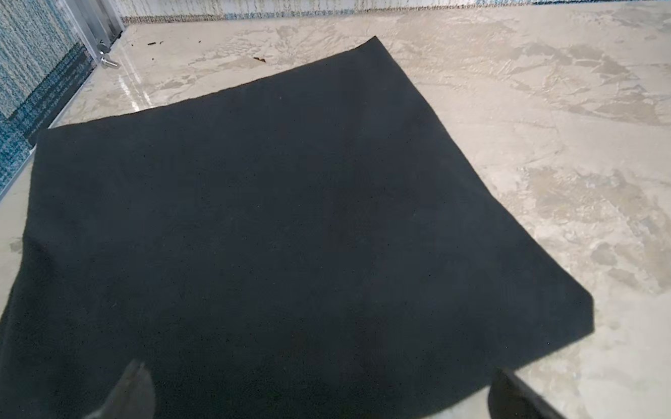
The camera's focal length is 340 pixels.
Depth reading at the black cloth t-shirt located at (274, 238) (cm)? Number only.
17.6
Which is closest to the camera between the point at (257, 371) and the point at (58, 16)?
point at (257, 371)
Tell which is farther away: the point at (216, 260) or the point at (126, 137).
point at (126, 137)
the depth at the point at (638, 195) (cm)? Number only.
21.9
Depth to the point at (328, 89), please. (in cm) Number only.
23.9
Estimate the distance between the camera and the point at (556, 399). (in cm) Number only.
15.8
